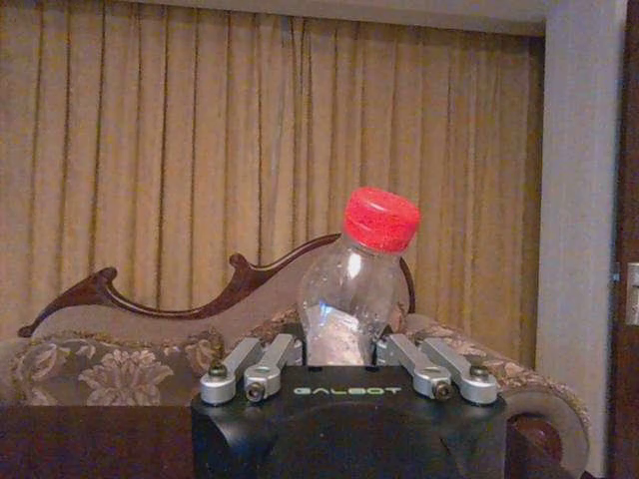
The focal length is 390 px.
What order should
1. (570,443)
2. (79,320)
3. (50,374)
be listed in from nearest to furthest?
(570,443), (50,374), (79,320)

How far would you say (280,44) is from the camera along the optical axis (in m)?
2.274

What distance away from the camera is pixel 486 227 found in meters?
2.412

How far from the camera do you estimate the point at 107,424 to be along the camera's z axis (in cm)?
50.7

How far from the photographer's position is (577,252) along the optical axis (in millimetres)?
1757

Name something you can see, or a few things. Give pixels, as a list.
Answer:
- clear plastic bottle (352, 289)

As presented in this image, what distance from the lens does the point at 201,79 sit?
2.223 metres

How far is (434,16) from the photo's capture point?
7.047 feet

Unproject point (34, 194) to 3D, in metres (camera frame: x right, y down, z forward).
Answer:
(-1.559, -0.266, 2.149)

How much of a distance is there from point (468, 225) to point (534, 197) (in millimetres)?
467

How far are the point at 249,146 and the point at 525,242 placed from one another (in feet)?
5.897

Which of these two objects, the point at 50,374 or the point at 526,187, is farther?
the point at 526,187

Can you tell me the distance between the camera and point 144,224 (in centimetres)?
220.5

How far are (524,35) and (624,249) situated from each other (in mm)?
1551

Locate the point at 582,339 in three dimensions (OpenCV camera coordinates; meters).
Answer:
(1.186, 0.434, 1.711)

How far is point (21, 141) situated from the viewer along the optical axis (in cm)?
213.6

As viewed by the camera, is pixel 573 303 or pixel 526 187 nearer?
pixel 573 303

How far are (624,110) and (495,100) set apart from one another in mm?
969
